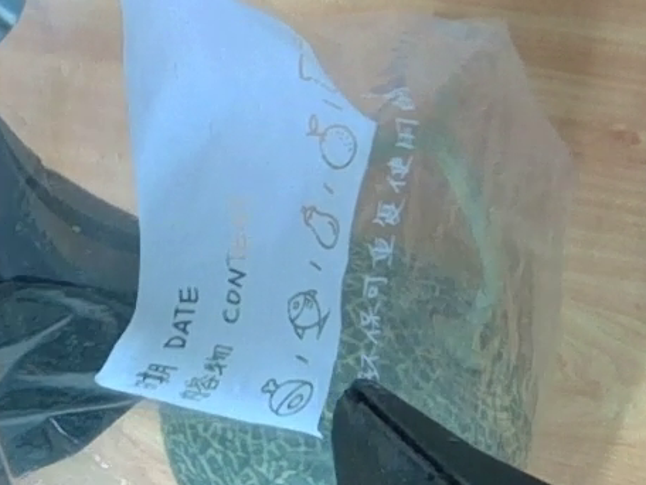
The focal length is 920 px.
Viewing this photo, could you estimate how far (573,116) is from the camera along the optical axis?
34.5cm

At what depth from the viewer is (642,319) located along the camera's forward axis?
1.140 ft

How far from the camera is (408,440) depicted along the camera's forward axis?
0.383ft

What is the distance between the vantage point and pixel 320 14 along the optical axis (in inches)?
14.40

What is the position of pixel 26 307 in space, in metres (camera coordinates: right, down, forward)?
(-0.062, 0.013, 0.183)

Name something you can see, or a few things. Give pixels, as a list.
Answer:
- clear bag (234,166)

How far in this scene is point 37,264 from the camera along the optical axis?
182 mm

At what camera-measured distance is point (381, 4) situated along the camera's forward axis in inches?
14.12

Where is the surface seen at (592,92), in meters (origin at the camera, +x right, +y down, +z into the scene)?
(0.090, -0.051, 0.342)

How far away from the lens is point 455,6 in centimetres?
35.1

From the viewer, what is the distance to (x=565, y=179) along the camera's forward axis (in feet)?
1.132
